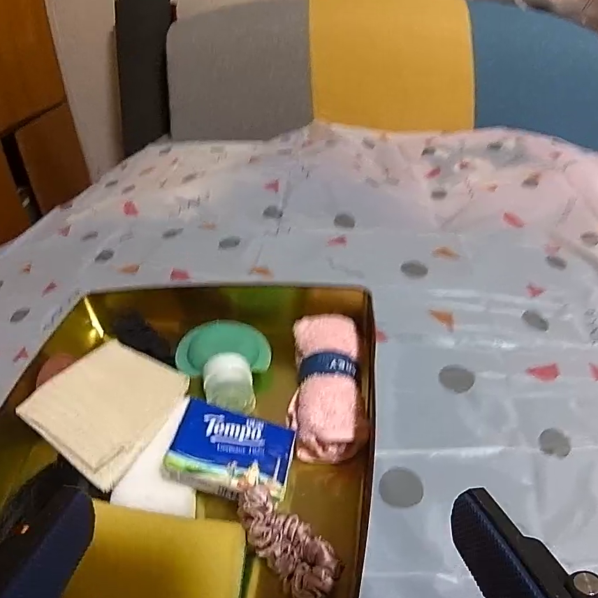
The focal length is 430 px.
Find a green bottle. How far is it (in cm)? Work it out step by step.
Pixel: (230, 375)
Edge pixels: (202, 387), (253, 381)
Span in the image = sqrt((253 - 202)**2 + (387 - 381)**2) = 51 px
Real span ~ 3.6 cm
Distance = focal length * real span / span in the image = 430 * 3.6 / 51 = 30.4 cm
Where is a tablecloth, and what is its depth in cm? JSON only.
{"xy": [555, 364], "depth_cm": 33.1}
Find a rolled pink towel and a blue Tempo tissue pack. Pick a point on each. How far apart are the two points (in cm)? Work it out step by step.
Rolled pink towel: at (327, 388), depth ~ 28.3 cm
Blue Tempo tissue pack: at (233, 445), depth ~ 25.7 cm
Difference in the image plane ~ 6.9 cm
Depth difference = 28.3 - 25.7 = 2.6 cm
Straight-line distance = sqrt(difference in the image plane**2 + depth difference**2) = sqrt(6.9**2 + 2.6**2) = 7.4 cm
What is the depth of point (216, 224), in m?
0.57
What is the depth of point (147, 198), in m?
0.64
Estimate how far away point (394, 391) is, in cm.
32.7
